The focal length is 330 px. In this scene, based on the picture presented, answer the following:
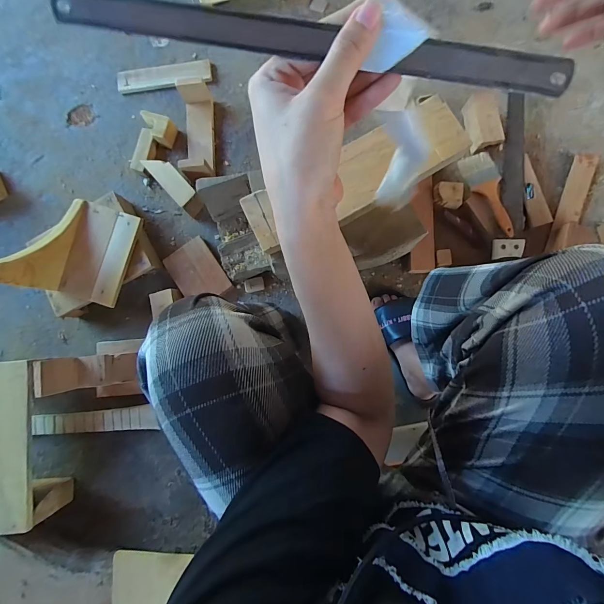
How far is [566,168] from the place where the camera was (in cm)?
74.1

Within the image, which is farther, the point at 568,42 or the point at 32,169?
the point at 32,169

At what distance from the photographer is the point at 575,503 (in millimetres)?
301

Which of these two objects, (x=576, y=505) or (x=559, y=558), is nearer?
(x=559, y=558)

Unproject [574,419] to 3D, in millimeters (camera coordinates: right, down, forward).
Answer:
(220, 95, 266)

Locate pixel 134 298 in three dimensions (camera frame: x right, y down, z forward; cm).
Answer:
(-40.2, -0.9, 79.4)

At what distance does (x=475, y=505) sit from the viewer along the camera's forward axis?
366 mm

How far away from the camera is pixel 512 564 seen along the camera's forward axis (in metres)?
0.233

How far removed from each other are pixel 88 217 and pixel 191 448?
66.0 cm

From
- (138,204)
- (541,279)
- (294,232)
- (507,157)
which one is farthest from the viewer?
(138,204)

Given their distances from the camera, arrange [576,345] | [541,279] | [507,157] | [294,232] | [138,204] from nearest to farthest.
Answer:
[294,232], [576,345], [541,279], [507,157], [138,204]

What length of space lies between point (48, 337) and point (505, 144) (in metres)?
1.136

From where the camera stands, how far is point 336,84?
0.584ft

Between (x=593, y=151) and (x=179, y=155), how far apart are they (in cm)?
96.7

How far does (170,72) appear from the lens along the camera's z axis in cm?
82.6

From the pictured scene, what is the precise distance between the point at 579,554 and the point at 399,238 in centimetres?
46.9

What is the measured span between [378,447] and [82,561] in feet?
2.503

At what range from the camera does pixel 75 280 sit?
0.714 metres

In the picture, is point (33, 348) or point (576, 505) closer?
point (576, 505)

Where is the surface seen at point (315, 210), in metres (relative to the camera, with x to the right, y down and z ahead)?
(0.008, -0.057, 0.206)

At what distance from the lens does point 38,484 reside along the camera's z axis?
2.227 feet

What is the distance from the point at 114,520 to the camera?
29.43 inches

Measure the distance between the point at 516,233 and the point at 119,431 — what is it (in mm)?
968
